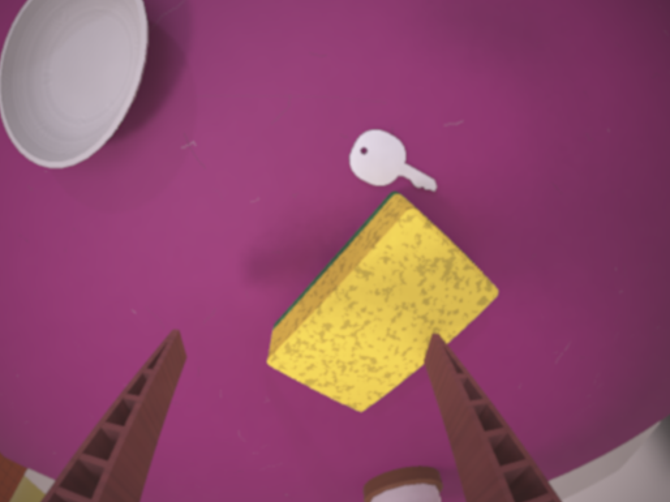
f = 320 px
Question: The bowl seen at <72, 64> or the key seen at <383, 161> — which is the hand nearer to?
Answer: the key

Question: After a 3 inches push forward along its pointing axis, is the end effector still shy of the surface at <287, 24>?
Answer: no

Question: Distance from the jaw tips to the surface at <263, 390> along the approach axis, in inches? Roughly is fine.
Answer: ~2 inches

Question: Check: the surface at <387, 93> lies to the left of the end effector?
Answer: no

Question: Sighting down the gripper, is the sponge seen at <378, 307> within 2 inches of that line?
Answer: yes

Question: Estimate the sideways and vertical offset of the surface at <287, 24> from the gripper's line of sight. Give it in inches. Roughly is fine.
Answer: 0 inches left, 5 inches up

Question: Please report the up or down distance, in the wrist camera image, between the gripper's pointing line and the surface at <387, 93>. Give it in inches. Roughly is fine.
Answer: 4 inches up

